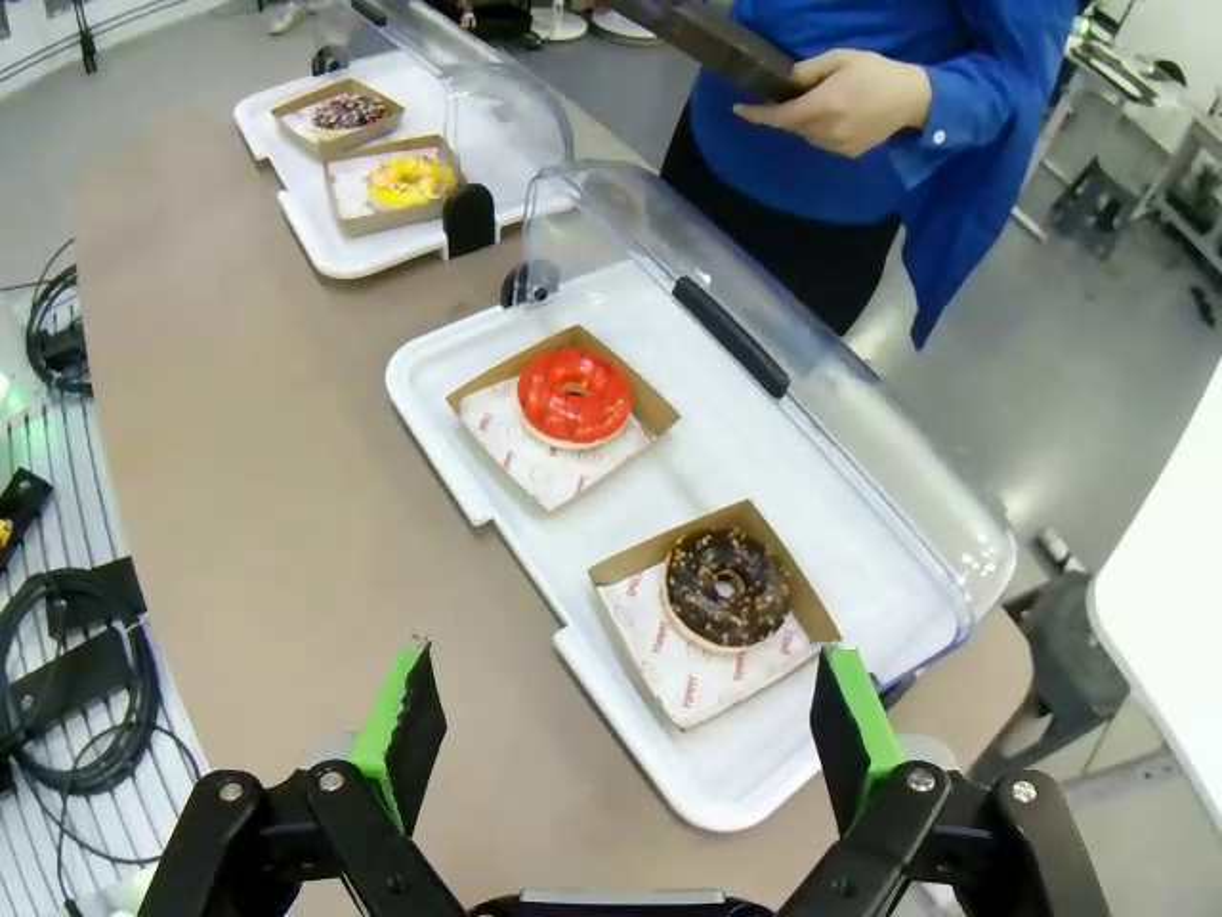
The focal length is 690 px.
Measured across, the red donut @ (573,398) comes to 9.0 cm.
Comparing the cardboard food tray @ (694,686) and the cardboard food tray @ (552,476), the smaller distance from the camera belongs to the cardboard food tray @ (694,686).
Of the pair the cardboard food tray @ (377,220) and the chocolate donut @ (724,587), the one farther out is the cardboard food tray.
